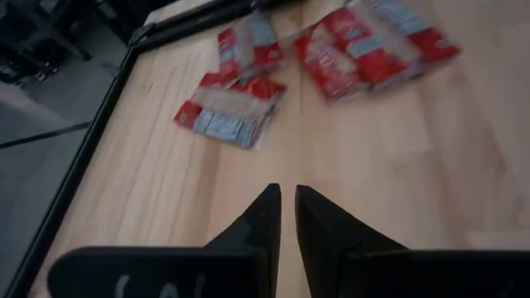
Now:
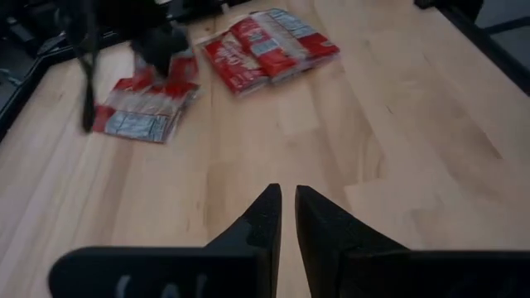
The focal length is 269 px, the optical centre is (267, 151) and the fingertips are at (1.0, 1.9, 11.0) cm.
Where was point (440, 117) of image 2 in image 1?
out of view
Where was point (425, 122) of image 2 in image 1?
out of view
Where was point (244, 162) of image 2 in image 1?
[341, 183]
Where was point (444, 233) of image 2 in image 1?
out of view
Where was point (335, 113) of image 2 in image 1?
[455, 134]
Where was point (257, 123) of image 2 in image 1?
[355, 138]
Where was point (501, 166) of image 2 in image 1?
out of view
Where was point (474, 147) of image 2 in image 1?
out of view
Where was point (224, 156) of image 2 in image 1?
[317, 172]
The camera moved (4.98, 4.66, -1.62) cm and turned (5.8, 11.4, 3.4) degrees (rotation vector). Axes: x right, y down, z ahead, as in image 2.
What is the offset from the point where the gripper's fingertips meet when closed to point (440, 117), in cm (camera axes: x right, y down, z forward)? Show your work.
Match in image 1: out of view, so can't triangulate
Estimated depth ≈ 27.8 cm
Right of the camera ≈ 18.2 cm
Down from the camera ≈ -3.6 cm
From the fingertips = (right, down, depth) − fingertips = (18.2, -3.6, 27.8) − (1.0, 1.9, 11.0) = (17.2, -5.5, 16.8) cm
Is that point where the fingertips would close? no
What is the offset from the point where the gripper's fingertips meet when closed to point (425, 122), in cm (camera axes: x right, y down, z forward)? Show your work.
Match in image 1: out of view, so can't triangulate
Estimated depth ≈ 27.9 cm
Right of the camera ≈ 16.6 cm
Down from the camera ≈ -3.0 cm
From the fingertips = (right, down, depth) − fingertips = (16.6, -3.0, 27.9) − (1.0, 1.9, 11.0) = (15.6, -4.9, 16.9) cm
Is that point where the fingertips would close? no
